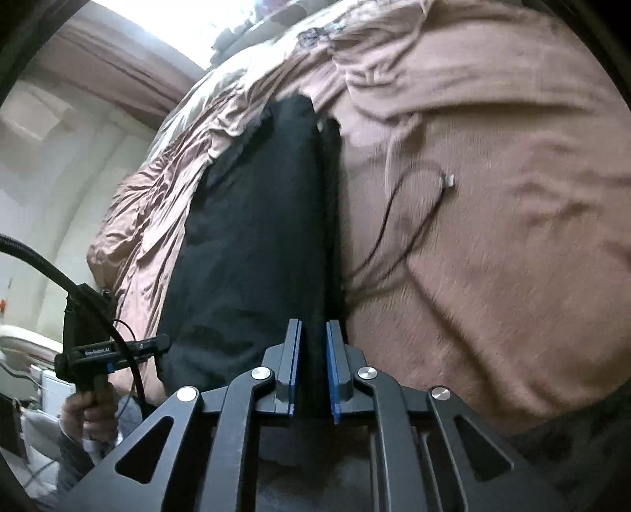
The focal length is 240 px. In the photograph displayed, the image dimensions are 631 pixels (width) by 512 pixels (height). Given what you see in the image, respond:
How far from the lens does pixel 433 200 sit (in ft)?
0.581

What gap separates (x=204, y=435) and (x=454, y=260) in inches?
6.74

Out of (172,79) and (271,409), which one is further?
(172,79)

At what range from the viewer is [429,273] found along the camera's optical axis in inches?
6.25

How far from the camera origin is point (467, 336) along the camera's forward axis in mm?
126

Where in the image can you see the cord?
(385, 224)

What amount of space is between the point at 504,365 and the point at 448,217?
0.113 metres

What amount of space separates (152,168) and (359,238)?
1161 mm

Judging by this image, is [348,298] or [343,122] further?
[343,122]

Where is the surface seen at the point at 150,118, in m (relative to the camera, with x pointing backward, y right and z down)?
(-1.192, -1.067, -0.981)

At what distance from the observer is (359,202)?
0.220 metres

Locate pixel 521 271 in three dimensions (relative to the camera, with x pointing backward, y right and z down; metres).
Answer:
(-0.118, 0.137, 0.004)

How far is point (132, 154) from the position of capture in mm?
1218

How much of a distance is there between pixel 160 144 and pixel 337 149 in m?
1.210

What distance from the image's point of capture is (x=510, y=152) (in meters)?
0.146

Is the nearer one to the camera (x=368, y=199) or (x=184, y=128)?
(x=368, y=199)

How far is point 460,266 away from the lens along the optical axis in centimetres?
14.7

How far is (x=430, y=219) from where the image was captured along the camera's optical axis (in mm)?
173
